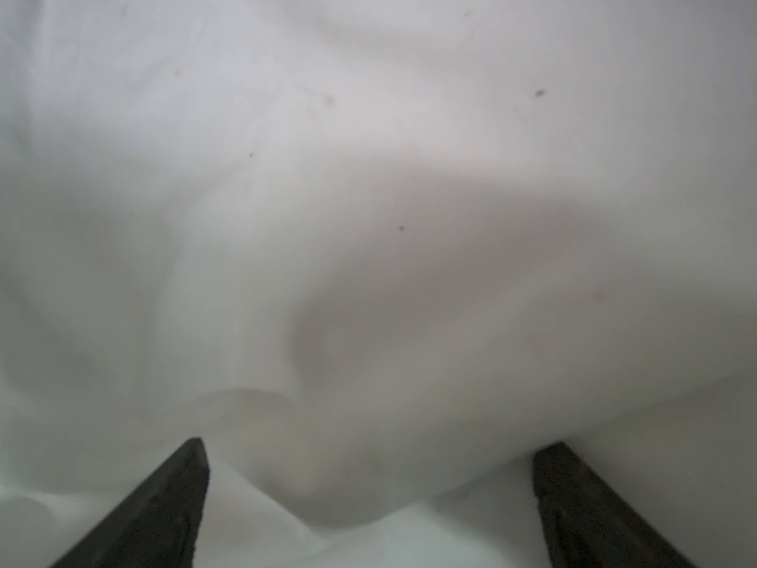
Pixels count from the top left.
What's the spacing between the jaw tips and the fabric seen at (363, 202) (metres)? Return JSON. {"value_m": 0.069}
